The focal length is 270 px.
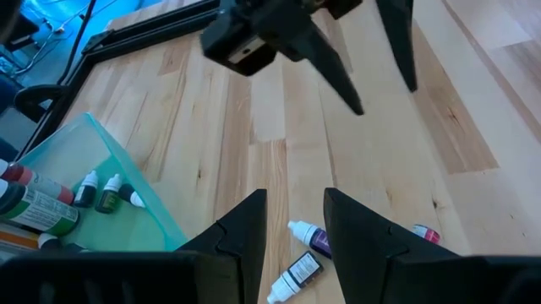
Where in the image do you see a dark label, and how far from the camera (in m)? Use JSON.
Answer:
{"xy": [293, 274], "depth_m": 0.205}

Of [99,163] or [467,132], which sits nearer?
[467,132]

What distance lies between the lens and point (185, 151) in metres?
0.340

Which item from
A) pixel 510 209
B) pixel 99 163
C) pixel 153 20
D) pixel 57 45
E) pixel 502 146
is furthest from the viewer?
pixel 57 45

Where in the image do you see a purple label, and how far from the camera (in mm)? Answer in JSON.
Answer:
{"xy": [310, 237], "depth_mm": 218}

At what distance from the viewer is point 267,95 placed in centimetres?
35.1

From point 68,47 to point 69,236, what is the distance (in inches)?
139.92

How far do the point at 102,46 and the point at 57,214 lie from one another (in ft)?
1.295

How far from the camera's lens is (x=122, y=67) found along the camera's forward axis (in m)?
0.518

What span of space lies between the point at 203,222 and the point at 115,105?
0.296 m

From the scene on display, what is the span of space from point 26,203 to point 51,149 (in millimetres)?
81

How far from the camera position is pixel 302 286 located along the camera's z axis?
8.06 inches

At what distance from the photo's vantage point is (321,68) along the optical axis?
156 mm

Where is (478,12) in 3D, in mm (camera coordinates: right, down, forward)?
(244, -169, 322)

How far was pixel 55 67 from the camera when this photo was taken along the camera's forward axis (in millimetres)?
2751

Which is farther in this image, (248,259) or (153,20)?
(153,20)

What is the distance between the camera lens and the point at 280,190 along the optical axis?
269mm

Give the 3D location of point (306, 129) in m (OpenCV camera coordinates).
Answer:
(0.037, -0.027, 0.301)

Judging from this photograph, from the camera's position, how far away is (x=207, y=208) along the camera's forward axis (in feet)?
0.929
